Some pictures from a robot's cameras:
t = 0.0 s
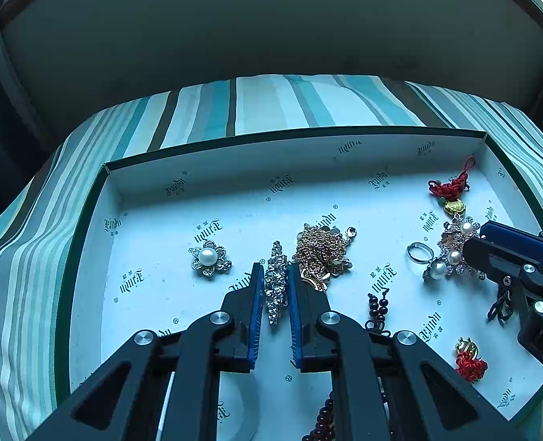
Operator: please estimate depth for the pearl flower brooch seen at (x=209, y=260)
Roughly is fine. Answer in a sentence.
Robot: The z-distance from the camera to the pearl flower brooch seen at (x=209, y=260) is 133 mm.
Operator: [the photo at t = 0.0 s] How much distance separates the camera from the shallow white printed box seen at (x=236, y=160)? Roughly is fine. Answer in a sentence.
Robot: From the lens, the shallow white printed box seen at (x=236, y=160) is about 159 mm away.
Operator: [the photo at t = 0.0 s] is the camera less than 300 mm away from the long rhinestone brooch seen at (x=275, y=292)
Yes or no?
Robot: yes
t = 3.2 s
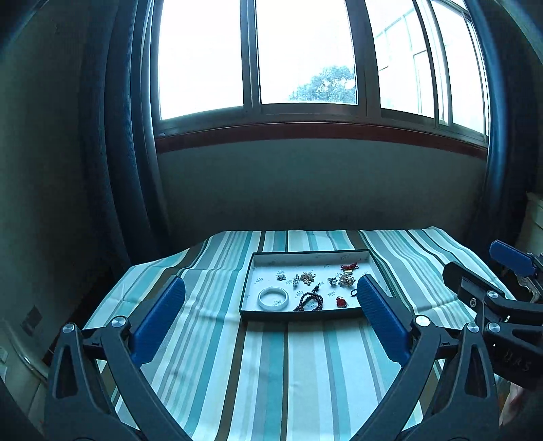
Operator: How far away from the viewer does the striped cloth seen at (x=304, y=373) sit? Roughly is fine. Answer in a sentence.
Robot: The range from the camera to the striped cloth seen at (x=304, y=373) is 278 mm.
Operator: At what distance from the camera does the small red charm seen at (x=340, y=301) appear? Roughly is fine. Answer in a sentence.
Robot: Along the camera's viewing axis, the small red charm seen at (x=340, y=301) is 412 mm out.
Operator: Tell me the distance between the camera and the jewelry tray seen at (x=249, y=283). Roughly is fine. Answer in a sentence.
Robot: The distance between the lens and the jewelry tray seen at (x=249, y=283) is 487 mm.
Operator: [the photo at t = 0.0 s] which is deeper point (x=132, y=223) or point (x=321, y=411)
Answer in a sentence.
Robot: Of point (x=132, y=223) and point (x=321, y=411), the one farther from the camera is point (x=132, y=223).
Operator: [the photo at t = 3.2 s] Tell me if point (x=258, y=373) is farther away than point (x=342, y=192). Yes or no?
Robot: no
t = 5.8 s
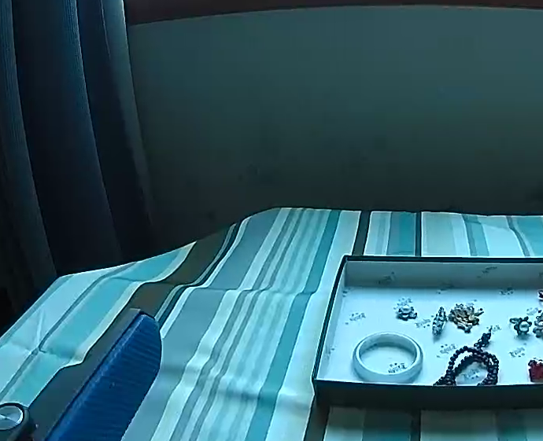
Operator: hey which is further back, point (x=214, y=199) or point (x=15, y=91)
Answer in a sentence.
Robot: Comparing how far point (x=214, y=199) and point (x=15, y=91) are from the camera, the farther is point (x=214, y=199).
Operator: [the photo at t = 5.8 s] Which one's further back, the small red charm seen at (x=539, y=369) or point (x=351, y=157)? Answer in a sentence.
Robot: Out of the small red charm seen at (x=539, y=369) and point (x=351, y=157), the one further from the camera is point (x=351, y=157).
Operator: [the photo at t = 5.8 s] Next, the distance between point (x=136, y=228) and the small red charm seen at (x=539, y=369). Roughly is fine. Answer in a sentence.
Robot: The straight-line distance between point (x=136, y=228) and the small red charm seen at (x=539, y=369) is 894 mm.
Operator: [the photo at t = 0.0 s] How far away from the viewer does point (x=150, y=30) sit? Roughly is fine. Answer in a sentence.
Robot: Measured from the camera, point (x=150, y=30) is 363 mm away.
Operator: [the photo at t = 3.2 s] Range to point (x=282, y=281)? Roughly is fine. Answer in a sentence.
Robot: Point (x=282, y=281) is at a depth of 506 mm.
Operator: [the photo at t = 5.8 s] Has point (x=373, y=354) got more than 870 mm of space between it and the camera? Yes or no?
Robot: no
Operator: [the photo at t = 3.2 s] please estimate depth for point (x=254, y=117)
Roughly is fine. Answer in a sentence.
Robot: From the lens, point (x=254, y=117) is about 892 mm away.
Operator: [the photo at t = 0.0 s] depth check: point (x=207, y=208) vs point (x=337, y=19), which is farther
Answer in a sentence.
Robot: From the camera's viewpoint, the farther of point (x=207, y=208) and point (x=337, y=19) is point (x=337, y=19).
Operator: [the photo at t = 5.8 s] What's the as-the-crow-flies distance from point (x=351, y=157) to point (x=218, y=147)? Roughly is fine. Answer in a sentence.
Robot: distance from point (x=351, y=157) to point (x=218, y=147) is roughly 294 mm
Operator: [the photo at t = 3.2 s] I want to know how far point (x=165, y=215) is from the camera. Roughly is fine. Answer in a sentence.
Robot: From the lens, point (x=165, y=215) is about 951 mm away.
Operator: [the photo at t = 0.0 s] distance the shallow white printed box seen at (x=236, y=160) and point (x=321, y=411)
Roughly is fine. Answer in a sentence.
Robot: The distance separating the shallow white printed box seen at (x=236, y=160) and point (x=321, y=411) is roughly 152 mm.
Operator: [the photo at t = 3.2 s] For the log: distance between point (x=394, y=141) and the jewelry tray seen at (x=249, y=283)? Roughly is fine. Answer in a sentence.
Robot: The actual distance between point (x=394, y=141) and the jewelry tray seen at (x=249, y=283) is close to 881 mm.
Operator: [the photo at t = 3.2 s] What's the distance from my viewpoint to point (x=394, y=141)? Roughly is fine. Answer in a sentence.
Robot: Point (x=394, y=141) lies at roughly 808 mm from the camera.
